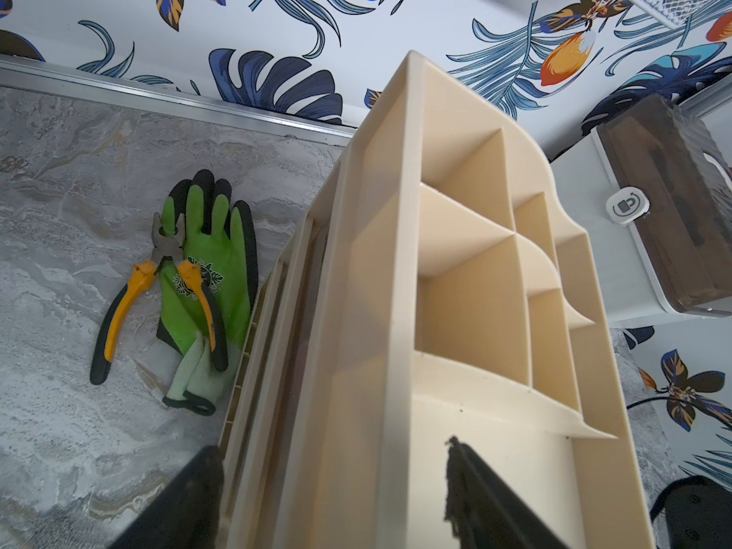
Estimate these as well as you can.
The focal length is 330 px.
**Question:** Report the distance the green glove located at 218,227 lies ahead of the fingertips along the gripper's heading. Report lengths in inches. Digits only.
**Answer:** 11.0

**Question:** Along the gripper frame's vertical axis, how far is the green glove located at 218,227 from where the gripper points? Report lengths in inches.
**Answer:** 1.1 down

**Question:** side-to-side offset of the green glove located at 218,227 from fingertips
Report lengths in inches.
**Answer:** 5.1 to the left

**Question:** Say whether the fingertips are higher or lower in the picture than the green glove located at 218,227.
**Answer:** lower

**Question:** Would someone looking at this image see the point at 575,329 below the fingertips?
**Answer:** no

